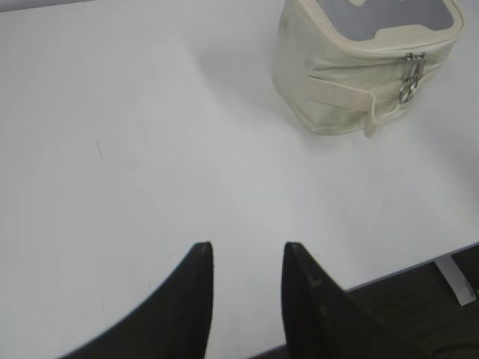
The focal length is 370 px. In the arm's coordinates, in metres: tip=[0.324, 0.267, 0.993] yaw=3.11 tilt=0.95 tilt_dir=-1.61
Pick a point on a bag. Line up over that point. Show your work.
Bag: at (353, 60)
Where the gripper would land: (238, 357)
Gap right in the image ≈ 0.104 m
Gap up in the image ≈ 0.243 m
Image right, in the arm's axes = (cos(yaw), sin(yaw)) = (cos(3.11), sin(3.11)) = (-1.000, 0.032)
Image up, in the arm's axes = (-sin(yaw), cos(yaw)) = (-0.032, -1.000)
Move = gap right × image right + gap up × image up = 0.104 × (-1.000, 0.032) + 0.243 × (-0.032, -1.000) = (-0.112, -0.240) m
Goal = tip + move = (0.324, 0.267) + (-0.112, -0.240) = (0.212, 0.027) m
Length of the move = √((-0.112)² + (-0.240)²) = 0.265 m
Lined up already (within 0.02 m)? 0.265 ≥ 0.02, so no
